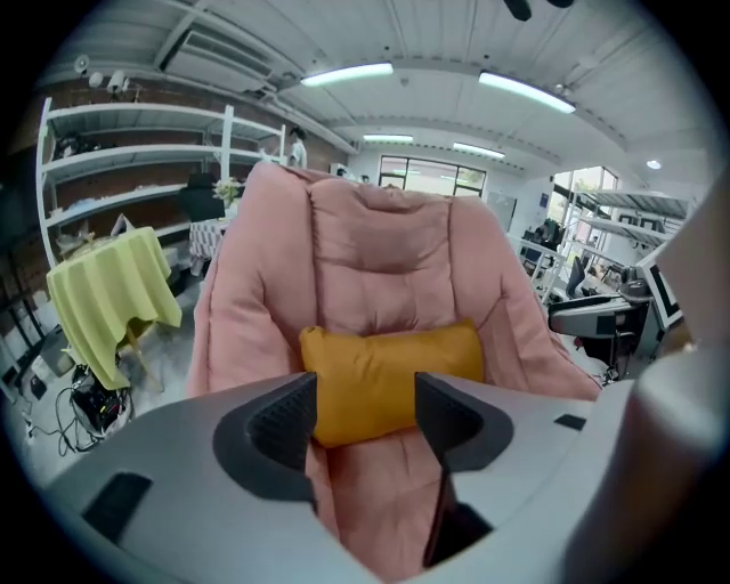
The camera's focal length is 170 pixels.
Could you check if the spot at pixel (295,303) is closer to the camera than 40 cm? yes
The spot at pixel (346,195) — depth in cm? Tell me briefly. 33.3 cm, roughly.
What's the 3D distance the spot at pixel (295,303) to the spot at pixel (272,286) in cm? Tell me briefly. Best guess: 5.1 cm.
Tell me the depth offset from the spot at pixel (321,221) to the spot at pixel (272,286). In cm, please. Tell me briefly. Looks like -10.4 cm.
